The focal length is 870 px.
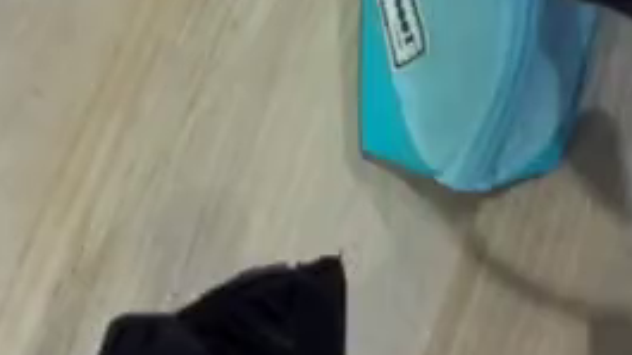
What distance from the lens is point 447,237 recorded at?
1.078 ft

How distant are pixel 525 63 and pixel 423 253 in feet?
0.309

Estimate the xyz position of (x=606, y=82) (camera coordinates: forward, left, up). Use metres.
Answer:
(0.344, -0.116, 0.038)

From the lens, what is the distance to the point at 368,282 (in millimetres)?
324

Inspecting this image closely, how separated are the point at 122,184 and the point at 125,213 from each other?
0.038ft

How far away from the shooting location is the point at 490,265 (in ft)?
1.066

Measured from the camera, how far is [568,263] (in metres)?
0.324

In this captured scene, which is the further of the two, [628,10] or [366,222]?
[366,222]

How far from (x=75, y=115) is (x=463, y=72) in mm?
158

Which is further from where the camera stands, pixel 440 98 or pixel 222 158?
pixel 222 158

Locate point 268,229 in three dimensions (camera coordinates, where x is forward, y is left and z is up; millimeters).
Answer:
(332, 18, -20)

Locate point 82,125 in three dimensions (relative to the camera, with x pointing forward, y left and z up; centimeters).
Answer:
(34.7, 9.2, 2.0)

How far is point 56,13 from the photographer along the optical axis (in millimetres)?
361

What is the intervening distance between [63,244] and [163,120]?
61 millimetres

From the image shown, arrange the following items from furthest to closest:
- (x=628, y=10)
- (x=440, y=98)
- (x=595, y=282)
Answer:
(x=595, y=282) → (x=440, y=98) → (x=628, y=10)

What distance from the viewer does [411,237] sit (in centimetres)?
32.9

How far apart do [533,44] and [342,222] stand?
0.107m

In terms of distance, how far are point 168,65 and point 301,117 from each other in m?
0.058

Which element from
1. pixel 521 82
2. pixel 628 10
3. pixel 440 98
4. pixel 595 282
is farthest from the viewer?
pixel 595 282

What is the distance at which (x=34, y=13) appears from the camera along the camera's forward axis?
36.1 centimetres

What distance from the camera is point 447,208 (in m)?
0.332

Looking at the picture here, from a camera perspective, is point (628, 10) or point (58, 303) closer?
point (628, 10)

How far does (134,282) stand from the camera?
32.8cm
